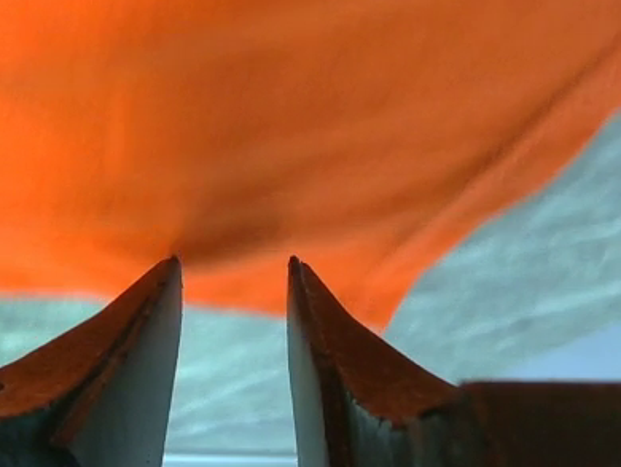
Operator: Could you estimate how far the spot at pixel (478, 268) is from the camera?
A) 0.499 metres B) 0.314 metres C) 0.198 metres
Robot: C
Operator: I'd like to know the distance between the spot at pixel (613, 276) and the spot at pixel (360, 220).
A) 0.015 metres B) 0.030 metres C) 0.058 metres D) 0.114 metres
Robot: D
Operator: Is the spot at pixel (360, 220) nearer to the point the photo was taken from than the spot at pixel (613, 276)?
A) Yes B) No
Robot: A
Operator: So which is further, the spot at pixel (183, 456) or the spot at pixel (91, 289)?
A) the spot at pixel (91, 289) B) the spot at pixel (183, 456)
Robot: B
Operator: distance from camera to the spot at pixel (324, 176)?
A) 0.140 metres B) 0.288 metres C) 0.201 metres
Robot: A
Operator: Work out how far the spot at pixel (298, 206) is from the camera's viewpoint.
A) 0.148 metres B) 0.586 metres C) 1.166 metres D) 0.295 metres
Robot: A
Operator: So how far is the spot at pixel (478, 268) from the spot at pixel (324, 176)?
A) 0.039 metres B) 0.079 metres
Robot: B
